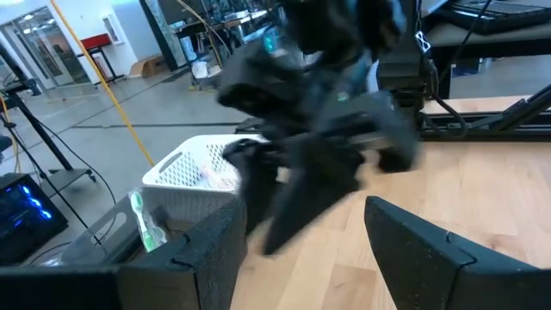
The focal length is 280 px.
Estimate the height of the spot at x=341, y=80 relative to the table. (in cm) 21.8 centimetres.
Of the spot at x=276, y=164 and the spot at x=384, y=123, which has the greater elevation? The spot at x=384, y=123.
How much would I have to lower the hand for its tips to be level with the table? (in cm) 21.4 centimetres.
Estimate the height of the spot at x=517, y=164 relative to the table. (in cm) 0.0 centimetres.
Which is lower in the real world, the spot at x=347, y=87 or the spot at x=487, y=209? The spot at x=487, y=209.
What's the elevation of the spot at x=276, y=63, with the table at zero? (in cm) 24.8 centimetres.
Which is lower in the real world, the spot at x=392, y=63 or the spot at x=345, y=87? The spot at x=392, y=63.
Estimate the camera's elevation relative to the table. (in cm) 28.7 centimetres.
